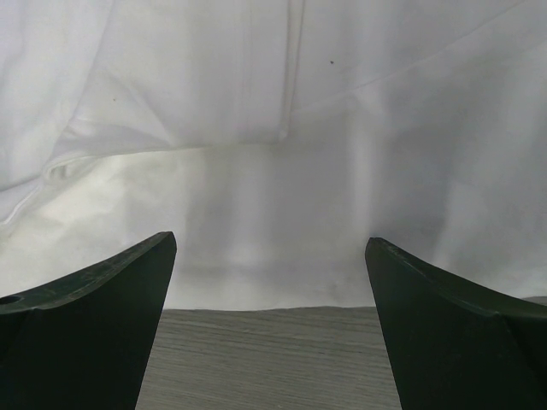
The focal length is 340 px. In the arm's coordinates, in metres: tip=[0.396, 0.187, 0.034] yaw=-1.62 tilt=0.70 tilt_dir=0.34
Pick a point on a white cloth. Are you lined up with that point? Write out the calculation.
White cloth: pixel (340, 123)
Spot straight below the gripper: (278, 234)
Gap right in the picture ~ 0.026 m
Gap up in the picture ~ 0.052 m
Picture right, in the arm's axes = (cos(yaw), sin(yaw)) = (cos(-1.62), sin(-1.62)) = (-0.049, -0.999)
Picture up, in the arm's axes = (-sin(yaw), cos(yaw)) = (0.999, -0.049)
Move = gap right * picture right + gap up * picture up = 0.026 * (-0.049, -0.999) + 0.052 * (0.999, -0.049) = (0.051, -0.029) m
Target = tip + move = (0.396, 0.187) + (0.051, -0.029) = (0.447, 0.158) m
Distance to move = sqrt(0.051**2 + (-0.029)**2) = 0.059 m
Lined up (within 0.02 m)? 0.059 >= 0.02, so no
